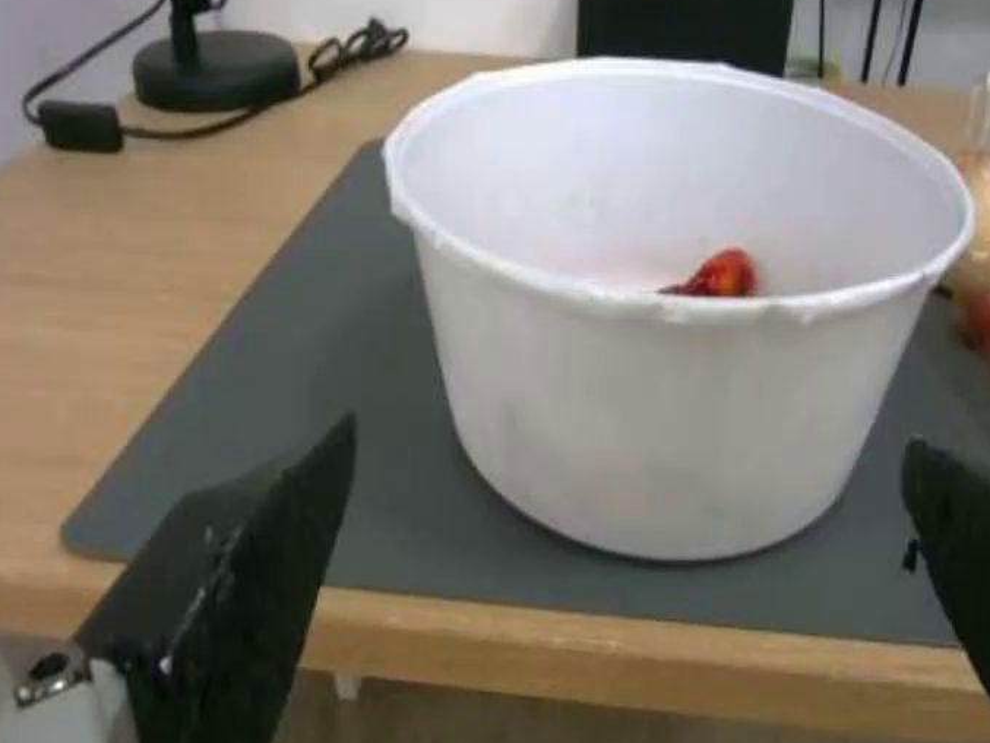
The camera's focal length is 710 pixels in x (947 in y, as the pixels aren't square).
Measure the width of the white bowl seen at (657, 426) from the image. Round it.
around 8 in

